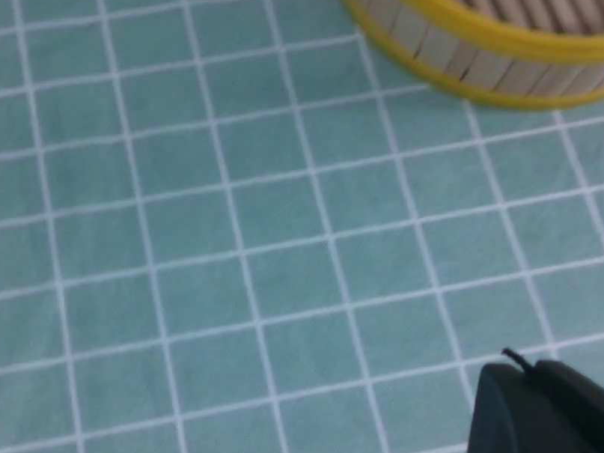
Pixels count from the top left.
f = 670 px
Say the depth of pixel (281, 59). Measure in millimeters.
394

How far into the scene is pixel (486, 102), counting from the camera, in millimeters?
390

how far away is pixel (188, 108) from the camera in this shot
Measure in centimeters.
38.0

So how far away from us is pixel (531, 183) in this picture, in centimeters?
38.1

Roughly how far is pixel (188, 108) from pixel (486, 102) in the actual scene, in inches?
6.6

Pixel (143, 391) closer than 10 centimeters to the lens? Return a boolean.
false

